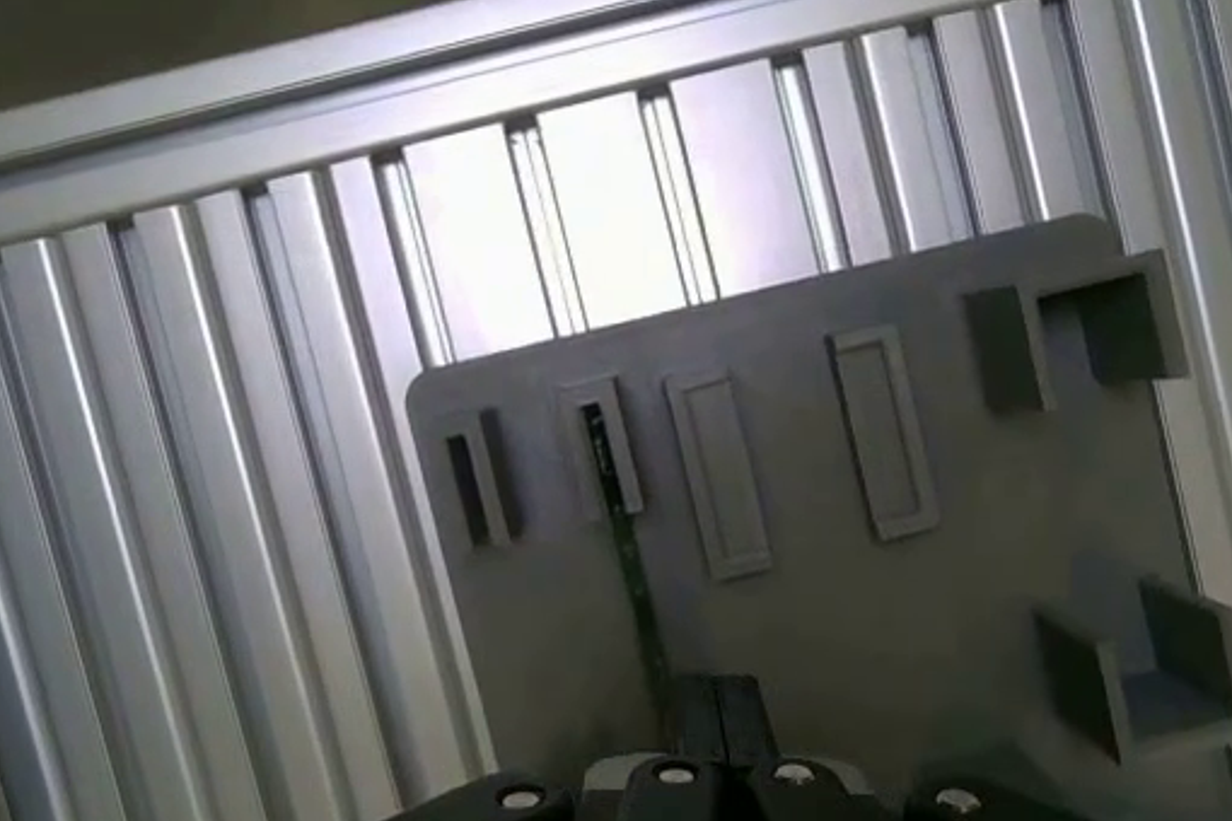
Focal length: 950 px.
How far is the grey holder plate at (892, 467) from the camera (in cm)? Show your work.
True size ~ 20.8 cm
Edges: (480, 691), (1181, 539)
Size in pixels = sqrt((1181 - 480)**2 + (691 - 539)**2) = 717 px
Depth = focal length * true size / size in pixels = 950 * 20.8 / 717 = 27.6 cm
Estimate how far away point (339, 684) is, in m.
0.278
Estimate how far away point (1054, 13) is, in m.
0.283
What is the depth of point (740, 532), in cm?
26.3
